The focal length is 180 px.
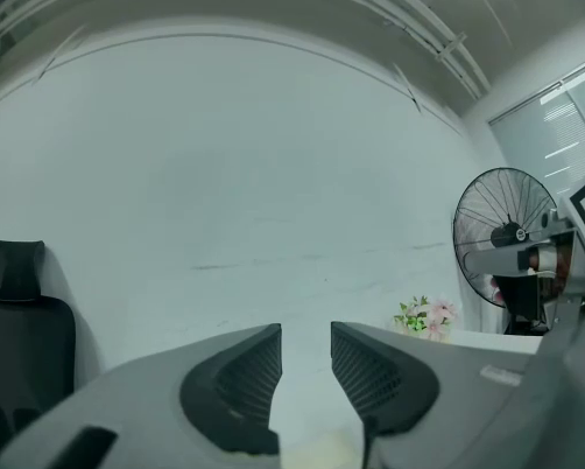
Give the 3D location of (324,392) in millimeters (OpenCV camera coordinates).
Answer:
(86, 439, 381)

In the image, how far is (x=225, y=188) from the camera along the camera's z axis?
0.426 m

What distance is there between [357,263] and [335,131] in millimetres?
481

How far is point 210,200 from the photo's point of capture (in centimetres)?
40.8

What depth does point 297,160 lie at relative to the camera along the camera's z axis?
51.2cm

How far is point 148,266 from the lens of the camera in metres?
0.331

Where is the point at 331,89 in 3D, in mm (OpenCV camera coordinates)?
(169, -656, 656)

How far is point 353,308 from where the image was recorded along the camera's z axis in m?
0.466

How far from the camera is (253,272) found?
0.406 metres

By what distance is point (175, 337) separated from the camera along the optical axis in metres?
0.316

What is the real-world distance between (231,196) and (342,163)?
380 millimetres

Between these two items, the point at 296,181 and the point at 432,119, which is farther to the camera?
the point at 432,119

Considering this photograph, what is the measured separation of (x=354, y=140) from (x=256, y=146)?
1.261 feet

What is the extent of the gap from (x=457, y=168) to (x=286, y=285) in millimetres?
1451

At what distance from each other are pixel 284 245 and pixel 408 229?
0.500 meters

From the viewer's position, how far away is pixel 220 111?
0.467 meters

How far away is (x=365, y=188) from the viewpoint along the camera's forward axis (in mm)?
575

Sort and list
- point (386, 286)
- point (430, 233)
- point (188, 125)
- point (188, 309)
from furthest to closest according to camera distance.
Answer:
1. point (430, 233)
2. point (386, 286)
3. point (188, 125)
4. point (188, 309)

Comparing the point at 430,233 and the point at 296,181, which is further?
the point at 430,233

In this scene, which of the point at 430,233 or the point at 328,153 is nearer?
the point at 328,153

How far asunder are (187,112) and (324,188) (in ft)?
1.588

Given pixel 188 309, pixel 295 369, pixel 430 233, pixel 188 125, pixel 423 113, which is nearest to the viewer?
pixel 188 309

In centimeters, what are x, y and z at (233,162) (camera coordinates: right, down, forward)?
(-15.9, -19.4, 44.7)
